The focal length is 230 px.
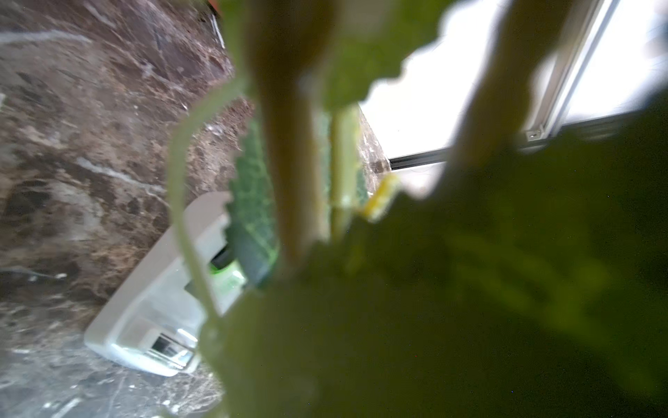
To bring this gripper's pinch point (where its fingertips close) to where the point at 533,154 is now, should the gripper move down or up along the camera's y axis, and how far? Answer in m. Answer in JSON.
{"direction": "up", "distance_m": 0.060}

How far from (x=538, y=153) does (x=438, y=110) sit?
67.2cm

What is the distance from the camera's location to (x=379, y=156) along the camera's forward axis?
2.252 ft

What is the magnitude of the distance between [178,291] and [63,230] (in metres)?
0.064

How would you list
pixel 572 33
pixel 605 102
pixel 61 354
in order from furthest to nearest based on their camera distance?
pixel 605 102
pixel 572 33
pixel 61 354

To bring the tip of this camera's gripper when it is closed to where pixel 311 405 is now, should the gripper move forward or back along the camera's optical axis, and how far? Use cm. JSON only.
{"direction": "back", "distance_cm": 5.4}

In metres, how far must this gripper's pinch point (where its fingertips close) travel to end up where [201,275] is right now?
0.102

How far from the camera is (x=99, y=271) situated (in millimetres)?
135

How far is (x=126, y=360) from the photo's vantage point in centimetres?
12.8

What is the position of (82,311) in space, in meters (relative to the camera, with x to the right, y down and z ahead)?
(-0.136, 0.053, 0.128)

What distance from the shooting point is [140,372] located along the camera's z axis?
0.487 feet

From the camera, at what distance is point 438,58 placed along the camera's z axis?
0.496 m

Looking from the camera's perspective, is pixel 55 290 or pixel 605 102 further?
pixel 605 102

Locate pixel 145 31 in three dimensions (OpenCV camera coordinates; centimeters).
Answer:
(-13.2, -11.9, 16.7)

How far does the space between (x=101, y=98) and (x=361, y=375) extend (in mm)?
199

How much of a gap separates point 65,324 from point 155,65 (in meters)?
0.162

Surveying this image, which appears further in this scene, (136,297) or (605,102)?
(605,102)

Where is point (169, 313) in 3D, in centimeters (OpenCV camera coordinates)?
(-9.7, 5.9, 14.1)

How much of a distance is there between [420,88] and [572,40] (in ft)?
0.874

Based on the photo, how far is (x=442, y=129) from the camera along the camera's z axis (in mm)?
682

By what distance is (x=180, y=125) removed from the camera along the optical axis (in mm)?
183

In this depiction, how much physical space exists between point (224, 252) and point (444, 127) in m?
0.699

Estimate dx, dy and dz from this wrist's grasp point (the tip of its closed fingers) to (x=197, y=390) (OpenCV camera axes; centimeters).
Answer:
(-10.1, 7.8, 8.2)

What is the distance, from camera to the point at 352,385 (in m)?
0.042

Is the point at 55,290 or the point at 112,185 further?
the point at 112,185

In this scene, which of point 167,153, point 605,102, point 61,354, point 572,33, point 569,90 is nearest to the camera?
point 61,354

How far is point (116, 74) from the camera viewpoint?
0.492 feet
